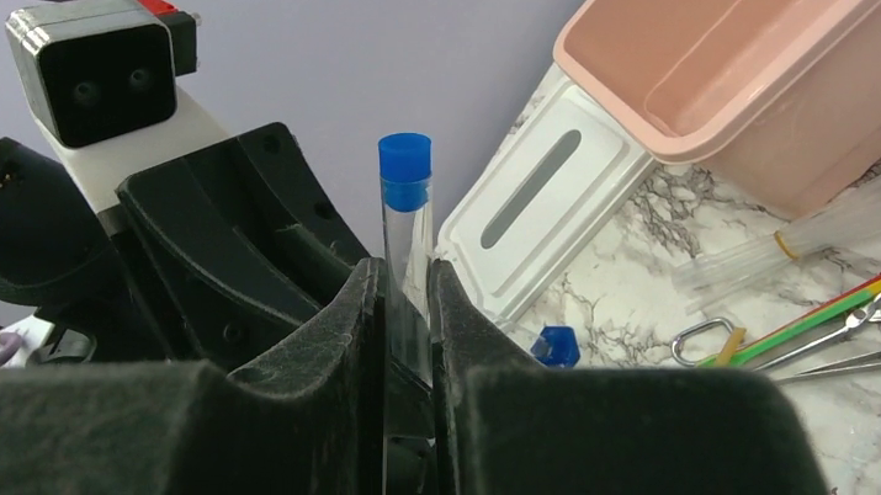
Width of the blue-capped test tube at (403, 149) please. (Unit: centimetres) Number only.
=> 1.1
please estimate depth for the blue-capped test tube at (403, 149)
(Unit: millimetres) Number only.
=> 126
